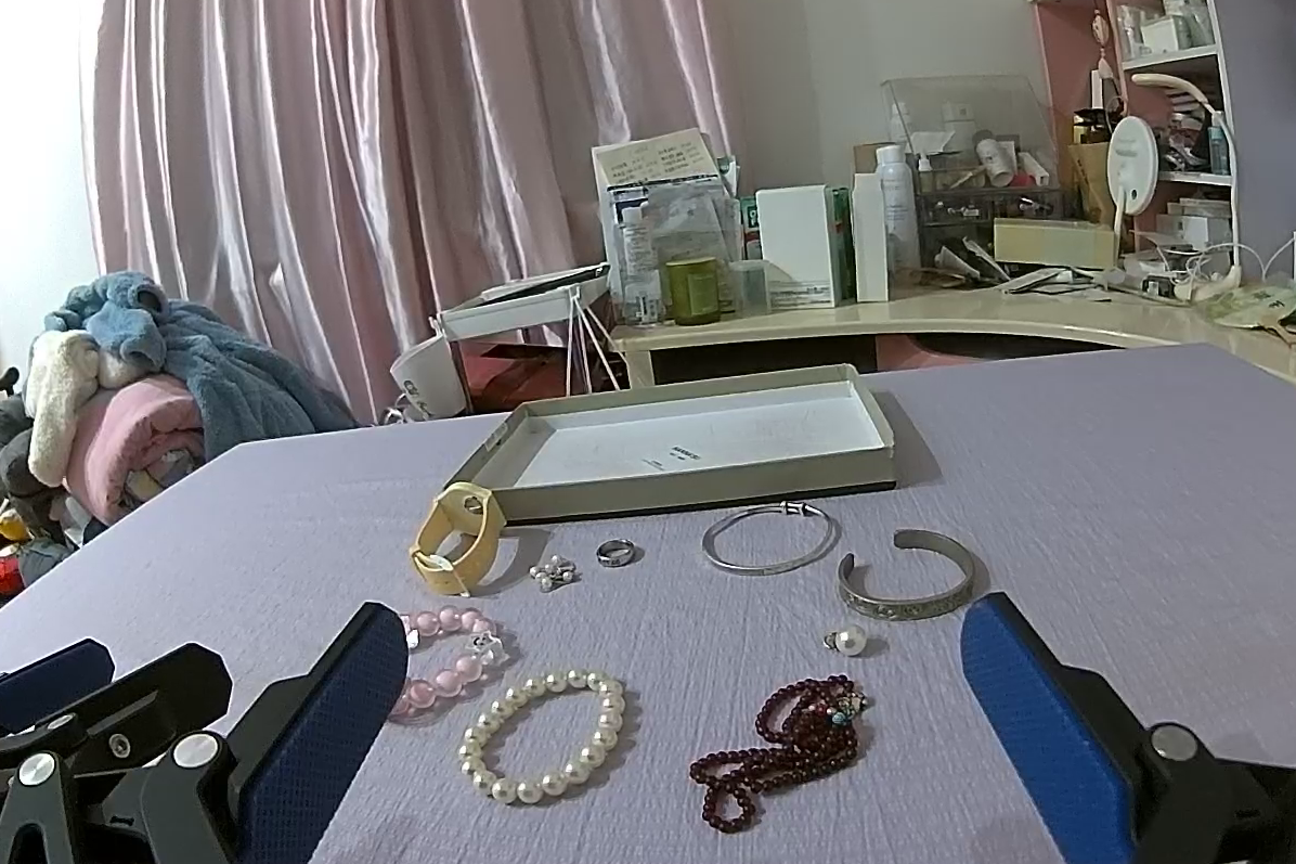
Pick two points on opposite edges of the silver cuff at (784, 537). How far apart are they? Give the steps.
True size ≈ 7.6 cm
Endpoints: (704, 550), (837, 529)
Size in the image = √((837 - 704)² + (550 - 529)²) = 135 px
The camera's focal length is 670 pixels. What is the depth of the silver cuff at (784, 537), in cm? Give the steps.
Distance from the camera = focal length × true size / size in the image = 670 × 7.6 / 135 = 37.7 cm
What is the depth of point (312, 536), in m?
0.452
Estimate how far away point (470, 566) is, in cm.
35.6
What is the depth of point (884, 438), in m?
0.430
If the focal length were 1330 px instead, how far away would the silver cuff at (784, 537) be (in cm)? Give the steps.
Distance from the camera = focal length × true size / size in the image = 1330 × 7.6 / 135 = 74.9 cm
